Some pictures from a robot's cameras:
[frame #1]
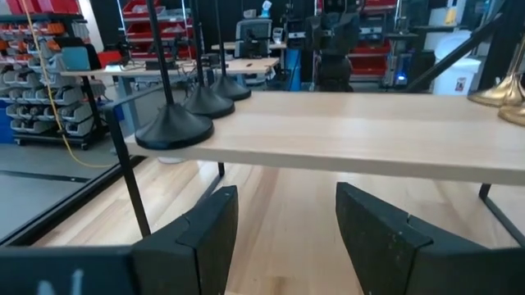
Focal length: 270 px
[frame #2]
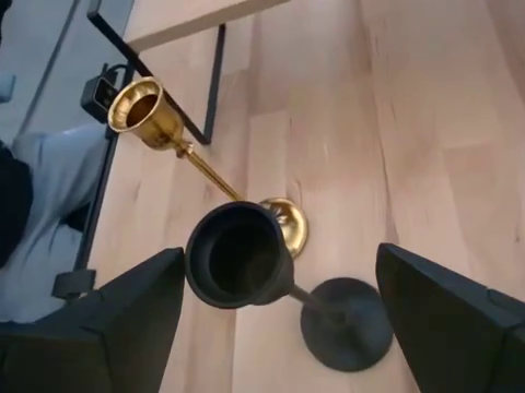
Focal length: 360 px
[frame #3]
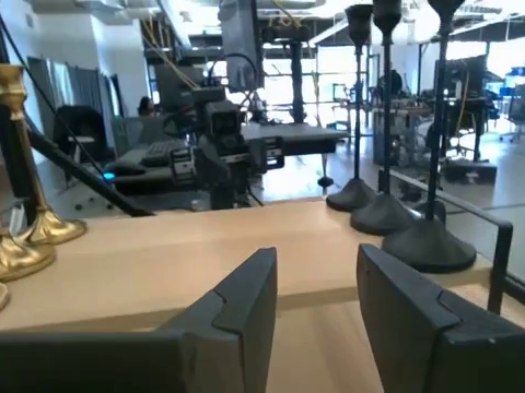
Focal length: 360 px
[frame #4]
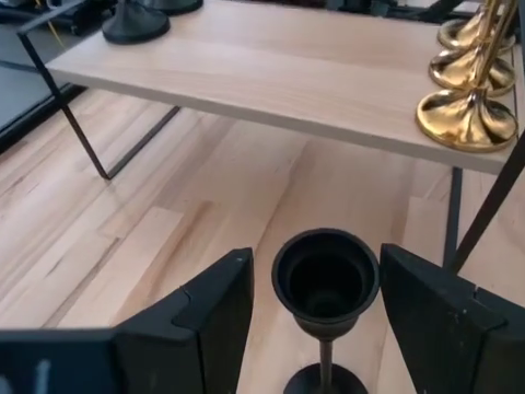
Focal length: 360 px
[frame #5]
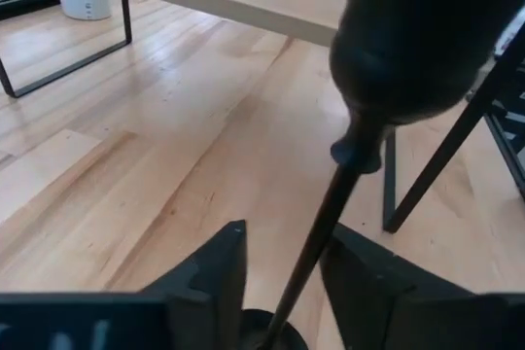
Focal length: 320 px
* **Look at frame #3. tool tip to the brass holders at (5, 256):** 28 centimetres
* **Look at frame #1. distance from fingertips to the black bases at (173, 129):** 14 centimetres
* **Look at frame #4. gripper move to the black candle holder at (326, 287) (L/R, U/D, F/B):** 0 centimetres to the right, 1 centimetre down and 0 centimetres forward
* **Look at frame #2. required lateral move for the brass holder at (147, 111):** left
